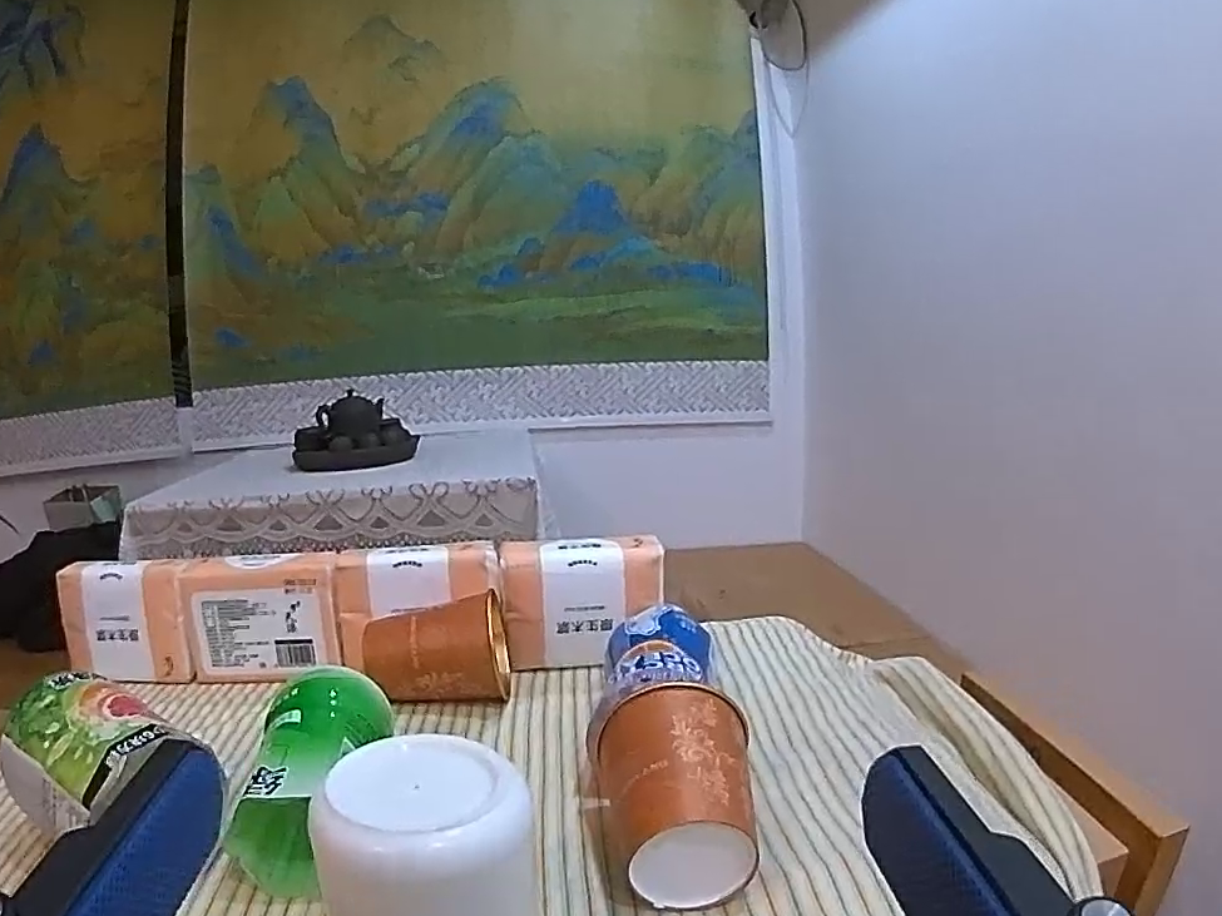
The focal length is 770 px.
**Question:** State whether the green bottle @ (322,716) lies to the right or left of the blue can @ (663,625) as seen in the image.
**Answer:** left

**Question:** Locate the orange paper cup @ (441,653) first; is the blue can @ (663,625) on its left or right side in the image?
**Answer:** right

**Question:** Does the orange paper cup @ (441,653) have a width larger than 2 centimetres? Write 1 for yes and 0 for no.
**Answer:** 1

